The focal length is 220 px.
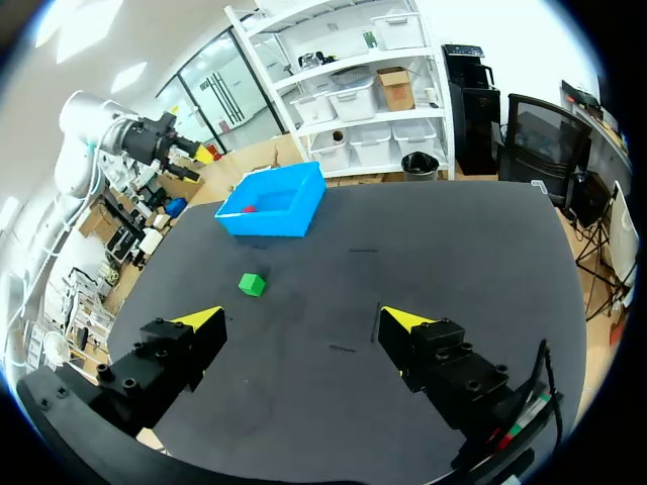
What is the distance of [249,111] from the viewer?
10.439 feet

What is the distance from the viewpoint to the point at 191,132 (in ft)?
12.04

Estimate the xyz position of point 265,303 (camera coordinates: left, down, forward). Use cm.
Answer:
(7.8, 11.4, 34.4)

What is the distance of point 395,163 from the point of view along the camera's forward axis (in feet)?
4.54

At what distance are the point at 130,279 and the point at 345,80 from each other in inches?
135.67

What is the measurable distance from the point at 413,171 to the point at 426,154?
0.15m

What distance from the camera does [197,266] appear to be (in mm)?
490

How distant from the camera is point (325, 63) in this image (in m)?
1.12

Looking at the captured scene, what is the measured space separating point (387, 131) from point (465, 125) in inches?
23.57

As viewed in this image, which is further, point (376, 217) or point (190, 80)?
point (190, 80)

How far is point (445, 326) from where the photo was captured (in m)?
0.07

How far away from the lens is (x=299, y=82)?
1.53 metres

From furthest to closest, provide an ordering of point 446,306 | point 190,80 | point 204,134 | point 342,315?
point 204,134, point 190,80, point 342,315, point 446,306

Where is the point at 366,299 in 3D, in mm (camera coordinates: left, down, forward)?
(-77, 89, 284)

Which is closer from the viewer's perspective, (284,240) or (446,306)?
(446,306)

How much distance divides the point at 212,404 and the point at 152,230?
2670 millimetres

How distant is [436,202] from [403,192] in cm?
7.3

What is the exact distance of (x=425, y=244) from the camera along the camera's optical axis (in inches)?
11.92

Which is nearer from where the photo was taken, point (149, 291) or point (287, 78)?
point (149, 291)

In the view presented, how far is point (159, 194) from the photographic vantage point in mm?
3022

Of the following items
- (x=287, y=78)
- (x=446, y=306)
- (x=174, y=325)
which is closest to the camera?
(x=174, y=325)

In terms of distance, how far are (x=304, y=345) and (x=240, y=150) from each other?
4.03 m

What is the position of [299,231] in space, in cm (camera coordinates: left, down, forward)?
(2.2, -0.8, 40.8)
